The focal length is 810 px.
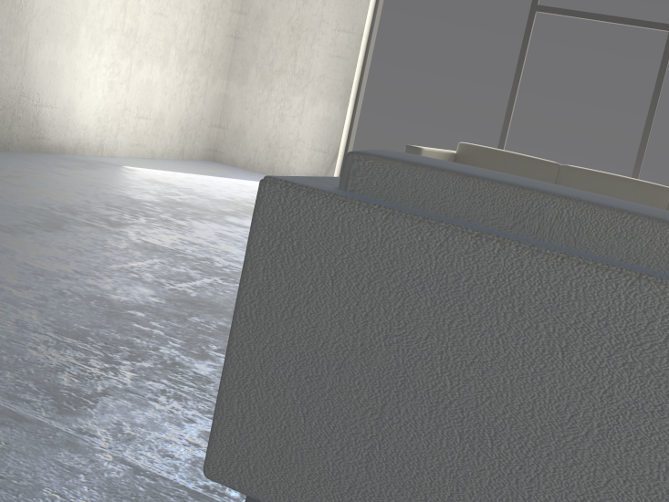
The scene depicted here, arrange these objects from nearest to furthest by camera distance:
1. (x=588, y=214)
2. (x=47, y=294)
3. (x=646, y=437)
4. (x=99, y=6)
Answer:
(x=646, y=437), (x=588, y=214), (x=47, y=294), (x=99, y=6)

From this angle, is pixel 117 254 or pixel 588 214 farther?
pixel 117 254

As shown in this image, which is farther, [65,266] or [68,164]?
[68,164]

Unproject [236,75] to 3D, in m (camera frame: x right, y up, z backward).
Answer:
(-0.85, 1.53, -7.02)

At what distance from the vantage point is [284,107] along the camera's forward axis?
6.85 m

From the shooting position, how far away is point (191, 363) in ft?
6.75

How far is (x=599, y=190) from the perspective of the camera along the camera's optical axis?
414cm

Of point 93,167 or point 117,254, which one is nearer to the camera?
point 117,254

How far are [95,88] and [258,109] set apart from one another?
166 centimetres

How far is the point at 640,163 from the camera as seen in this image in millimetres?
5862

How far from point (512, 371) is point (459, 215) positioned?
0.21 metres

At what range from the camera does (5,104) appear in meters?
4.99

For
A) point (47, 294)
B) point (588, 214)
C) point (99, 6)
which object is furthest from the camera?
point (99, 6)

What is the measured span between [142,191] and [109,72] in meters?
1.50

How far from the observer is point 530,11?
6.10 m

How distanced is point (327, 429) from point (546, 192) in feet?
1.37

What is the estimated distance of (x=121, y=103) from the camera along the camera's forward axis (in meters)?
5.93

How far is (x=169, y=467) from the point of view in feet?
4.93

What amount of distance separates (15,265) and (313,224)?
185cm

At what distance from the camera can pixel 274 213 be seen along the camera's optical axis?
42.4 inches

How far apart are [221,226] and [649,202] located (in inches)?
85.0

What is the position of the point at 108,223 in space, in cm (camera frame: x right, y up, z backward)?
(-99, 12, -357)

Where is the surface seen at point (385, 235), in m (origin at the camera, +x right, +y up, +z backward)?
(0.06, 0.02, -1.01)
